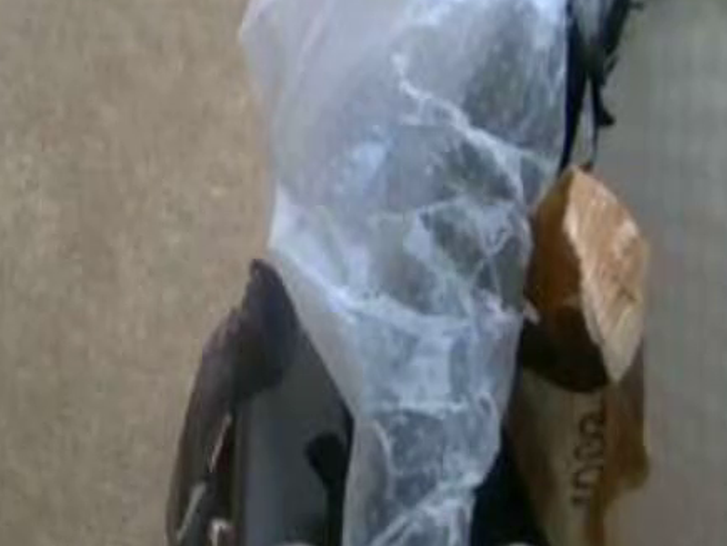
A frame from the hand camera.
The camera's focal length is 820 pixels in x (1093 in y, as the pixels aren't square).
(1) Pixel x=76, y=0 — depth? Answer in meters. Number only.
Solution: 0.732
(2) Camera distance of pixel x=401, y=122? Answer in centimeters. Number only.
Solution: 11.6
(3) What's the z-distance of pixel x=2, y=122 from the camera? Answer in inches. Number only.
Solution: 23.8
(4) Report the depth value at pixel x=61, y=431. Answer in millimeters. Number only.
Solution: 473
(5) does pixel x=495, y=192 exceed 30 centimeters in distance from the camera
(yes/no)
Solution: No
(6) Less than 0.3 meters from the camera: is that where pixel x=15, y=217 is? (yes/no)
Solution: No
